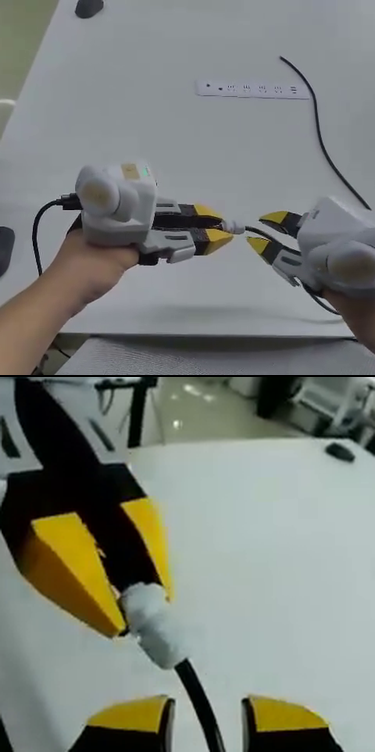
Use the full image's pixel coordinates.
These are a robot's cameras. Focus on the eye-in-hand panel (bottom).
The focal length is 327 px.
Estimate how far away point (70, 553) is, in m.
0.107
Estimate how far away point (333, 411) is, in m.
2.463
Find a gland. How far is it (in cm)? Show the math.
Position in the image: (153, 627)
Edge pixels: (136, 584), (169, 669)
Span in the image = √((169 - 136)² + (669 - 584)²) = 91 px
True span ≈ 3.3 cm
Distance from the camera = focal length × true span / span in the image = 327 × 3.3 / 91 = 11.9 cm
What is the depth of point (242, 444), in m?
0.772
